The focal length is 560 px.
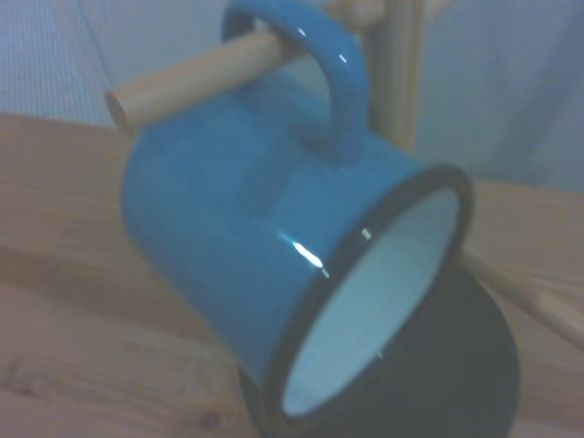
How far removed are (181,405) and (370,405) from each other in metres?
0.113

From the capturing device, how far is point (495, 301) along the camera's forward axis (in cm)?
31.7

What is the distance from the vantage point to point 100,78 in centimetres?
92.6

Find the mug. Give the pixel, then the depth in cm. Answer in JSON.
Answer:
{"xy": [265, 265], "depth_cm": 14.3}

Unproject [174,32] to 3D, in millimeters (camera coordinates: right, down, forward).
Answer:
(-166, -274, 813)

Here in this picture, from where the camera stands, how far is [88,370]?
0.351m

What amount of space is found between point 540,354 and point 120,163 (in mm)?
345

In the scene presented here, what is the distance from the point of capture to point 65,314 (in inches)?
15.01

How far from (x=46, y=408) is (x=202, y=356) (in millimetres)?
96

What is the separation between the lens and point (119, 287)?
15.39 inches

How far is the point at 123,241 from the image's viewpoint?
16.56 inches

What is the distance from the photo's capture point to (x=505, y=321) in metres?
0.308

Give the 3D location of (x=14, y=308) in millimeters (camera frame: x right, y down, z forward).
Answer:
(-189, 60, 388)

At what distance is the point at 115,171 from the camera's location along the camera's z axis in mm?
469

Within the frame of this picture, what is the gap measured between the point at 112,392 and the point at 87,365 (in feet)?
0.095
